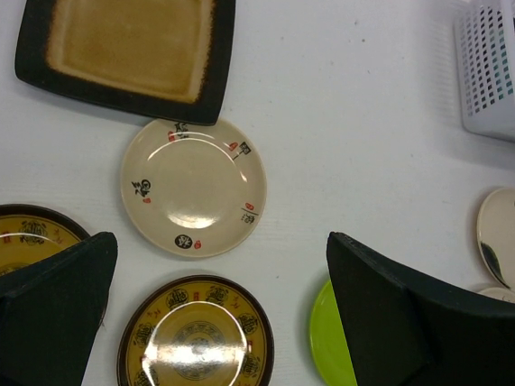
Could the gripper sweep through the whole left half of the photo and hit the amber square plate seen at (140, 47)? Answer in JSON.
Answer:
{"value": "yes"}
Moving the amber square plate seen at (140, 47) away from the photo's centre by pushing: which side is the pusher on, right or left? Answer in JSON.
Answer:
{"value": "right"}
